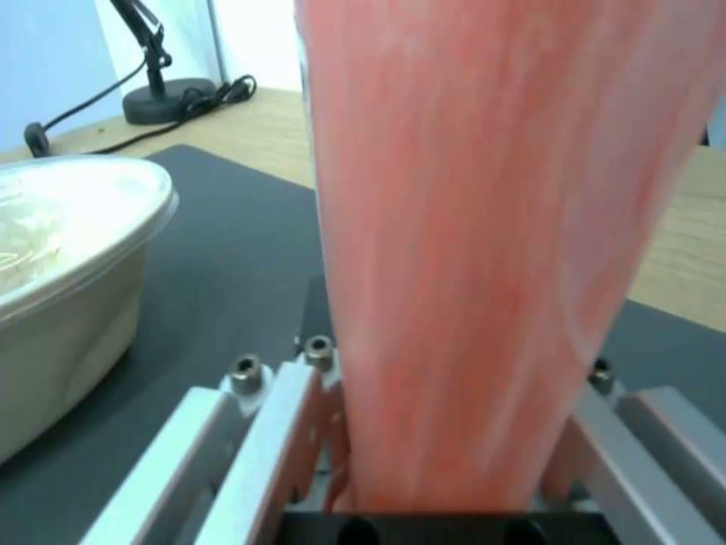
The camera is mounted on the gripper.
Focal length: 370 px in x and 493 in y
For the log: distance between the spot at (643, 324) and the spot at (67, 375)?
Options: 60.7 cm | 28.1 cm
28.1 cm
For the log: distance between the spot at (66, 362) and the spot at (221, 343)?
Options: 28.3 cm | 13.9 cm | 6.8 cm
6.8 cm
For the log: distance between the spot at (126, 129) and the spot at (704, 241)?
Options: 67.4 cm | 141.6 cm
67.4 cm
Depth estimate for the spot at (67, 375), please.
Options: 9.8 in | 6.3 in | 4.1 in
6.3 in
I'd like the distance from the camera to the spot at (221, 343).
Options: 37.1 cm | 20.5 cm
20.5 cm
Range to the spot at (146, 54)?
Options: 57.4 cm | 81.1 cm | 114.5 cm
57.4 cm
